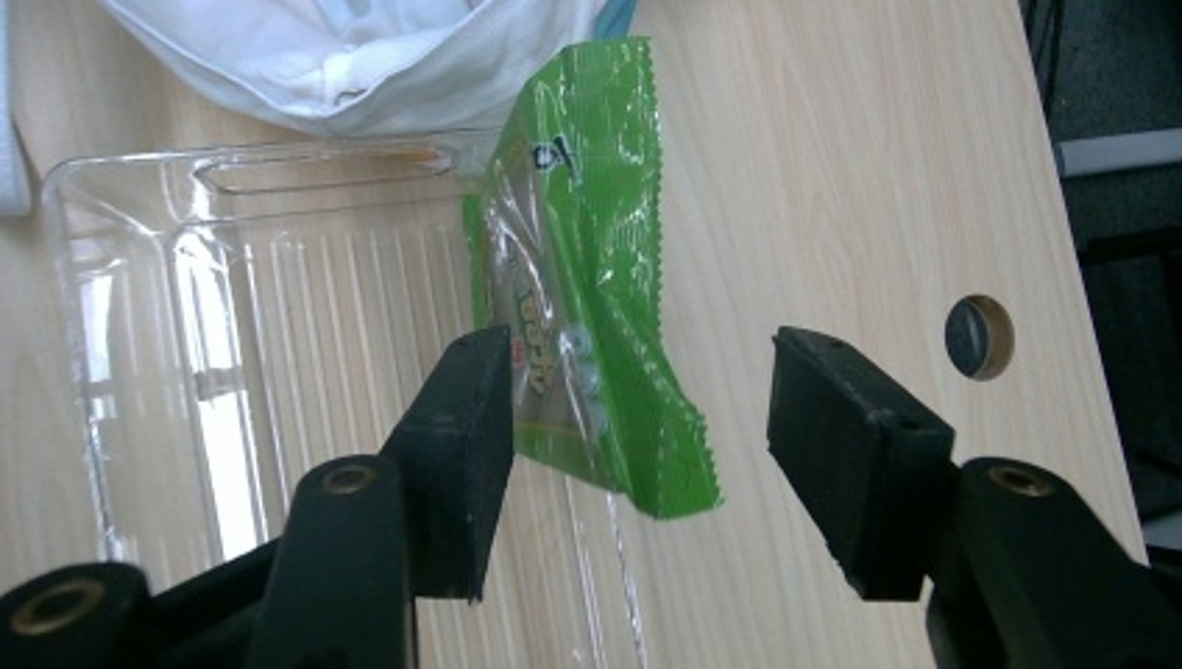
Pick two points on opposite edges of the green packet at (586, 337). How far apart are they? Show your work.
Real size ≈ 10.5 cm
Edge pixels: (544, 70), (611, 488)
Size in pixels = sqrt((611 - 544)^2 + (488 - 70)^2) = 423 px
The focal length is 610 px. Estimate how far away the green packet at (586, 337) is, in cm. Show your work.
Depth = focal length * real size / size in pixels = 610 * 10.5 / 423 = 15.1 cm
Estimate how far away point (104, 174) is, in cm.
24.5
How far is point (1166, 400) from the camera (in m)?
1.15
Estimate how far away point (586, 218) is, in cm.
14.8
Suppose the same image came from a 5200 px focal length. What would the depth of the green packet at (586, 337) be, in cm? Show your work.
Depth = focal length * real size / size in pixels = 5200 * 10.5 / 423 = 129.1 cm
